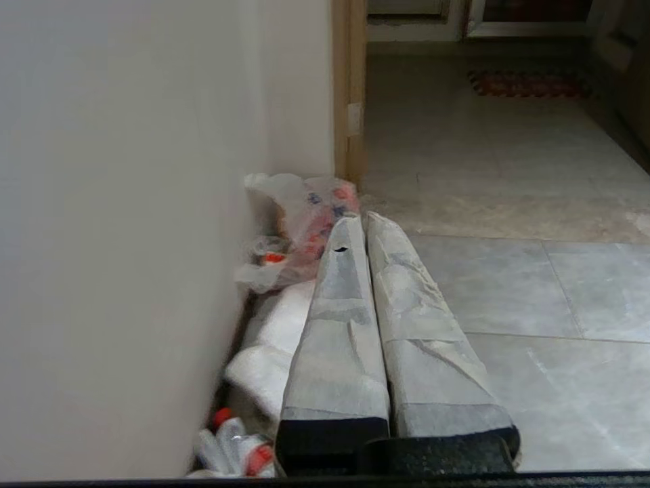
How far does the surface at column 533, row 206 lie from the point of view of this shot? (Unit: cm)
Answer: 139.3 centimetres
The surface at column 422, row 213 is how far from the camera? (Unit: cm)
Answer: 137.6 centimetres
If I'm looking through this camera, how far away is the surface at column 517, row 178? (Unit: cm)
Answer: 152.7 centimetres
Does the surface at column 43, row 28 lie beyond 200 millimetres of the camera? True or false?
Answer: True
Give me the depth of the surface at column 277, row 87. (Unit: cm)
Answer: 105.7 centimetres
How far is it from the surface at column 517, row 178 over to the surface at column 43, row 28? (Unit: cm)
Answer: 147.1 centimetres
